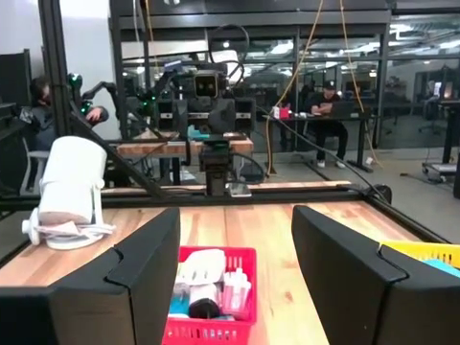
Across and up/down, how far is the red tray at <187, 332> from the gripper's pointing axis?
Move 3.7 centimeters to the left and 19.4 centimeters down.
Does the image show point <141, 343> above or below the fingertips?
In the image, point <141, 343> is below the fingertips.
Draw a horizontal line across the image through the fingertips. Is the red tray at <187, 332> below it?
Yes.
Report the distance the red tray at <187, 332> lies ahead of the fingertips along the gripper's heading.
About 12.8 centimeters.
